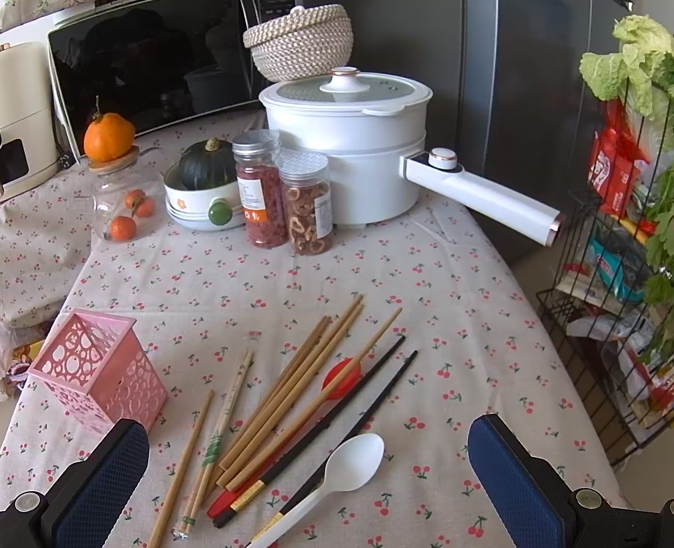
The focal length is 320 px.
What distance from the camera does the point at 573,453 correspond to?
25.7 centimetres

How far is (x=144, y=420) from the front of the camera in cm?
28.5

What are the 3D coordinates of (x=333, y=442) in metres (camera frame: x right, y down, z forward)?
(-0.002, 0.140, 0.291)

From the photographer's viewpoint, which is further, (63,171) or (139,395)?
(63,171)

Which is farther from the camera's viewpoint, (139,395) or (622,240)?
(622,240)

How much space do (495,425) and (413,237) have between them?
0.436 metres

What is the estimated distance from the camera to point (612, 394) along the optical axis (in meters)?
0.409

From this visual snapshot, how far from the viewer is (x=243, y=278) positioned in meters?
0.456

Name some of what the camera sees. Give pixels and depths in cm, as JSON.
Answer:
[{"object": "white spoon", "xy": [335, 482], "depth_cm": 25.3}, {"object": "red spoon", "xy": [347, 383], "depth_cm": 33.2}, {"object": "table", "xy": [463, 288], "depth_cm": 43.7}]

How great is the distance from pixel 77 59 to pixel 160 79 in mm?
163

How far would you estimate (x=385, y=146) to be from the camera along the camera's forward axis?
450 mm

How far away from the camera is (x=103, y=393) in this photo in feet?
0.752

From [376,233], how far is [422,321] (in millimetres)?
172

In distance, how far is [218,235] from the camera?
1.739ft

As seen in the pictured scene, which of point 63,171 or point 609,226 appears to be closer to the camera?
point 609,226

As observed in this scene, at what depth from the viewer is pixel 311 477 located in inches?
10.34

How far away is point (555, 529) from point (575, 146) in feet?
3.665

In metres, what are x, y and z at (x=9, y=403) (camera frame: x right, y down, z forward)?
(-0.778, 0.292, 0.601)
